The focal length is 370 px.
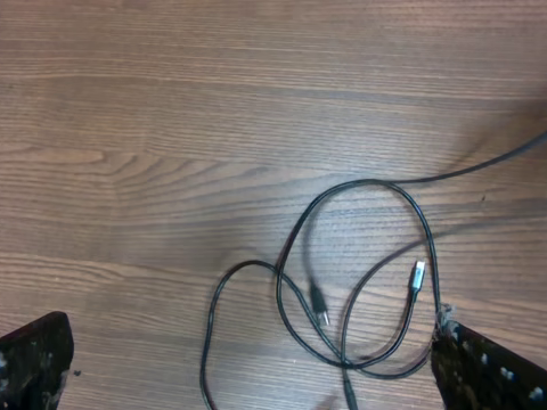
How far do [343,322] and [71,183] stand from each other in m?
0.34

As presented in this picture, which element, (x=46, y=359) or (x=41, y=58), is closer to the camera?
(x=46, y=359)

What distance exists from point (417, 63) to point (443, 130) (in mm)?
82

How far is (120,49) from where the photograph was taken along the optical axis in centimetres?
42.3

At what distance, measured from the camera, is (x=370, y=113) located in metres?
0.42

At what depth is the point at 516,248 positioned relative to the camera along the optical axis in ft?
1.32

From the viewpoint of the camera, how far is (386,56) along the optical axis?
16.60 inches

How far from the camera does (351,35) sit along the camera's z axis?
424 millimetres

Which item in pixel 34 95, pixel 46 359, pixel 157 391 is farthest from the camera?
pixel 34 95

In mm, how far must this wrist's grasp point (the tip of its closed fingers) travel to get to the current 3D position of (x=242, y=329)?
317

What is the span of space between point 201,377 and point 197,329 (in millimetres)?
50

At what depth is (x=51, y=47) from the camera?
0.42m

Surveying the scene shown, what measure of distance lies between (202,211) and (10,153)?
0.23 m

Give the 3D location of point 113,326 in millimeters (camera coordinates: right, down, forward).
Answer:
(-175, 132, 394)

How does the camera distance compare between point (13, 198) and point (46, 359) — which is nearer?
point (46, 359)

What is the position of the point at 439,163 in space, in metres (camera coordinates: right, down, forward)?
(0.180, -0.045, 0.411)

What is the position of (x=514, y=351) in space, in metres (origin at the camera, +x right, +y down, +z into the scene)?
(0.251, 0.153, 0.393)

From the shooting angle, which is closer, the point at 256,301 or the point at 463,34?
the point at 256,301

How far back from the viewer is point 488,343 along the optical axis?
8.0cm

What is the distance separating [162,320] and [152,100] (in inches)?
9.69

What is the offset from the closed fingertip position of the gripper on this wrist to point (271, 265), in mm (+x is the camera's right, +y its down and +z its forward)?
(3, 32, 304)

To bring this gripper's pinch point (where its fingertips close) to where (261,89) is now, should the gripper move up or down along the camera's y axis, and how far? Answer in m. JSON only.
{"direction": "up", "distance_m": 0.164}

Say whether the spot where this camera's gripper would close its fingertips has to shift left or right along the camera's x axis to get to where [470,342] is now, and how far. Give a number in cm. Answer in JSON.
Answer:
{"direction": "right", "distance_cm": 4.8}

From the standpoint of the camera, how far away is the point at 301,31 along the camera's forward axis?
16.71 inches

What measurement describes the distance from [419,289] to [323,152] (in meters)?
0.18

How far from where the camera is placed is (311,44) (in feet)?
1.39

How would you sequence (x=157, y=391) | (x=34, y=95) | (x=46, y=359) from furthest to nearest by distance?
(x=34, y=95), (x=157, y=391), (x=46, y=359)
